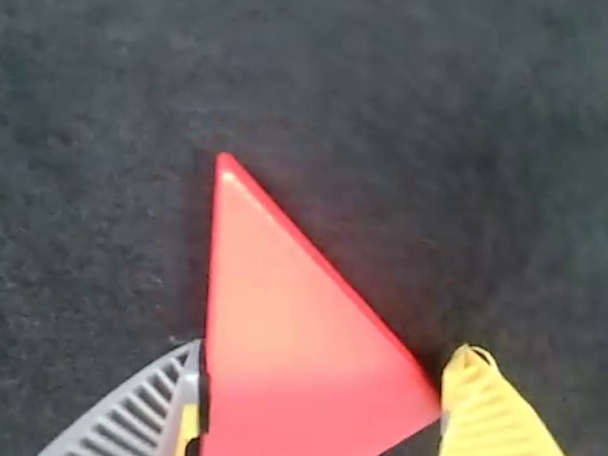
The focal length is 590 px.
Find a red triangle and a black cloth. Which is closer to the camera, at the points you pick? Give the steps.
Red triangle: pixel (316, 389), depth ≈ 11.4 cm
Black cloth: pixel (468, 130), depth ≈ 8.9 cm
Compare the depths: 8.9 < 11.4
Closer: black cloth
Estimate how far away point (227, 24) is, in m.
0.084
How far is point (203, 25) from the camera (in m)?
0.085
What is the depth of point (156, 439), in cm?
9.7
